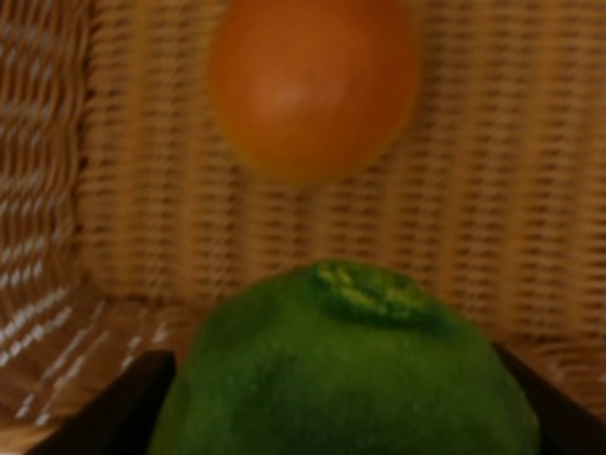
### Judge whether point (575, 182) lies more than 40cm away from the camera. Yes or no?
no

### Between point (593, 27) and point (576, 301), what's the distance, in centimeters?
10.7

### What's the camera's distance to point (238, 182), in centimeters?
22.2

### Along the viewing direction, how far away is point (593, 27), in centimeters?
22.3

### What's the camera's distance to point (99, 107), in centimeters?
21.9

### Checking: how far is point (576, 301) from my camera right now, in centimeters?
22.6

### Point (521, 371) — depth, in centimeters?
11.9

